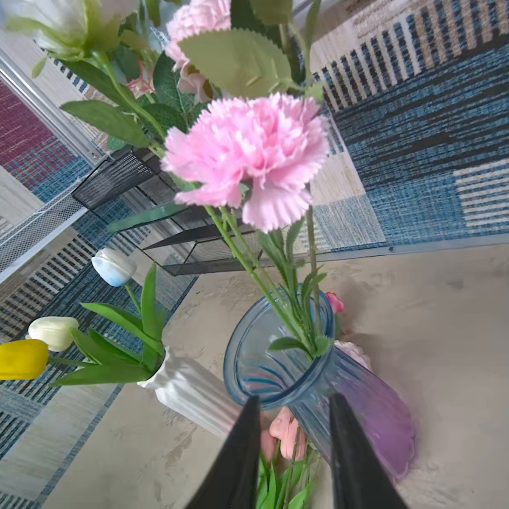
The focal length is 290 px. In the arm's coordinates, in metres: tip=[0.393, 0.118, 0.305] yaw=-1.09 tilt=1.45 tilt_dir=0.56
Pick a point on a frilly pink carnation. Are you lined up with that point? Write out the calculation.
Frilly pink carnation: at (245, 154)
Spot straight below the gripper: below the image
Gap right in the image ~ 0.014 m
Gap up in the image ~ 0.058 m
Image right, in the arm's axes = (cos(yaw), sin(yaw)) = (cos(-1.09), sin(-1.09)) = (0.462, -0.887)
Image up, in the arm's axes = (-sin(yaw), cos(yaw)) = (0.887, 0.462)
Move = gap right * image right + gap up * image up = 0.014 * (0.462, -0.887) + 0.058 * (0.887, 0.462) = (0.058, 0.014) m
Goal = tip + move = (0.393, 0.118) + (0.058, 0.014) = (0.451, 0.132) m
Length of the move = sqrt(0.058**2 + 0.014**2) = 0.060 m
Lined up (within 0.02 m)? 0.060 >= 0.02, so no
